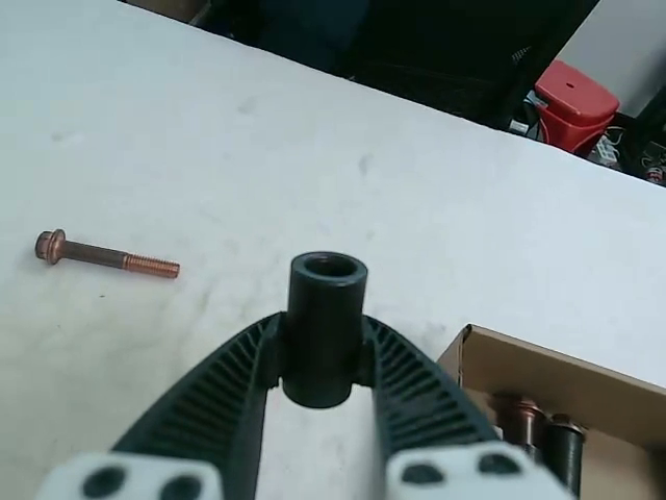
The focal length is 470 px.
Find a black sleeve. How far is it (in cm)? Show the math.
Position in the image: (327, 327)
Opposite edges: (317, 408), (329, 252)
Size in the image = √((329 − 317)² + (408 − 252)²) = 156 px
Real size ≈ 4.3 cm
Distance from the camera = focal length × real size / size in the image = 470 × 4.3 / 156 = 13.0 cm
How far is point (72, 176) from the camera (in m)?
0.311
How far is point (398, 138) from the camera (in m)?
0.427
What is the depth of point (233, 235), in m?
0.308
